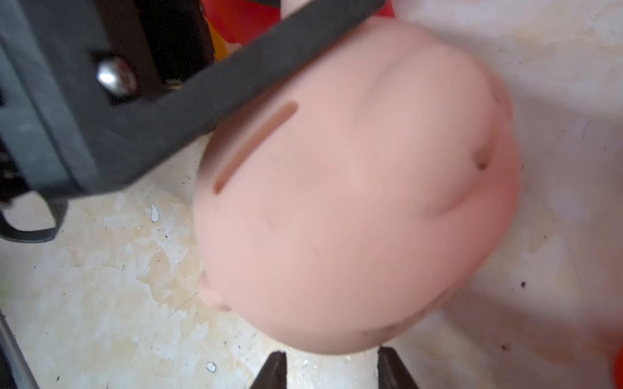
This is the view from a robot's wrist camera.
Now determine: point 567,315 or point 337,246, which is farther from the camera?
Point 567,315.
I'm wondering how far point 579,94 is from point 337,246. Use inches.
About 6.4 inches.
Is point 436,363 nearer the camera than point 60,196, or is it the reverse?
Point 60,196.
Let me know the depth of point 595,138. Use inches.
About 5.2 inches.
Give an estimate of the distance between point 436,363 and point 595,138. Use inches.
About 5.0 inches.
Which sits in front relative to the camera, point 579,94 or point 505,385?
Point 505,385.
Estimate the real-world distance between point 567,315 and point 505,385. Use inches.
About 1.6 inches.
